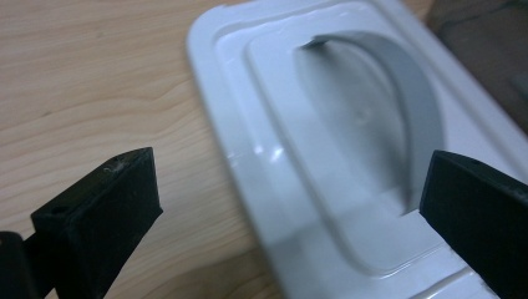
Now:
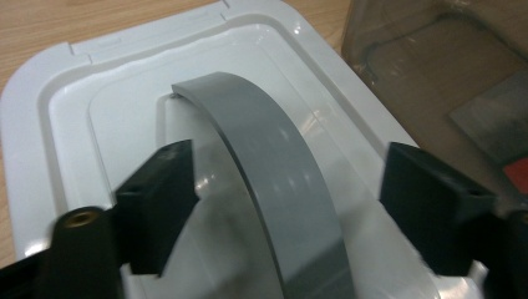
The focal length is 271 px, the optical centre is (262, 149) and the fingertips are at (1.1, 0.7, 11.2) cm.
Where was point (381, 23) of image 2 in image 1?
[460, 4]
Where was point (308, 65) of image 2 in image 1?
[400, 34]
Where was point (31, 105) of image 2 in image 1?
[207, 45]
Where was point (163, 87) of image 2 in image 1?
[294, 41]
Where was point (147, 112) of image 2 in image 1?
[286, 57]
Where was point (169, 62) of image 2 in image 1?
[295, 25]
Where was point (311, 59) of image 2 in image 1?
[404, 29]
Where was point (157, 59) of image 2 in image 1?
[286, 22]
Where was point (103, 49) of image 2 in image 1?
[248, 11]
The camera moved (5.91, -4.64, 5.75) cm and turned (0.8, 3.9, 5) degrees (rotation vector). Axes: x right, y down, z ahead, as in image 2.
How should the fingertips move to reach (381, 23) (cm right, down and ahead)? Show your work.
Match in image 1: (460, 4)
Lens distortion: small
Without the rotation = (460, 4) rotated by (-0.8, -3.9, -5) degrees = (419, 0)
Disparity in x = 419 - 381 = 38 px
Pixels from centre = 419 - 262 = 157 px
Depth = (focal length * move right - pixels from centre * move ahead) / disparity = (271 * 5.91 - 157 * 5.75) / 38 = (1601.61 - 902.75) / 38 = 698.86 / 38 = 18.4 cm
Right of the camera = (x - centre x) * depth / focal length = (381 - 262) * 18.4 / 271 = 8.1 cm
Down from the camera = (y - centre y) * depth / focal length = (23 - 149) * 18.4 / 271 = -8.6 cm
Offset = (right, down, depth) - fingertips = (8.1, -8.6, 18.4) - (1.1, 0.7, 11.2) = (7.0, -9.3, 7.2) cm
If I closed now, would that point be between the fingertips? no
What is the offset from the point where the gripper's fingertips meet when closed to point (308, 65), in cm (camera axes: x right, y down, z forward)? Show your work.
Match in image 1: (400, 34)
Lens distortion: small
Without the rotation = (400, 34) rotated by (-0.8, -3.9, -5) degrees = (367, 31)
Disparity in x = 367 - 308 = 59 px
Pixels from centre = 367 - 262 = 105 px
Depth = (focal length * move right - pixels from centre * move ahead) / disparity = (271 * 5.91 - 105 * 5.75) / 59 = (1601.61 - 603.75) / 59 = 997.86 / 59 = 16.9 cm
Right of the camera = (x - centre x) * depth / focal length = (308 - 262) * 16.9 / 271 = 2.9 cm
Down from the camera = (y - centre y) * depth / focal length = (65 - 149) * 16.9 / 271 = -5.2 cm
Offset = (right, down, depth) - fingertips = (2.9, -5.2, 16.9) - (1.1, 0.7, 11.2) = (1.8, -5.9, 5.7) cm
If I closed now, would that point be between the fingertips? no
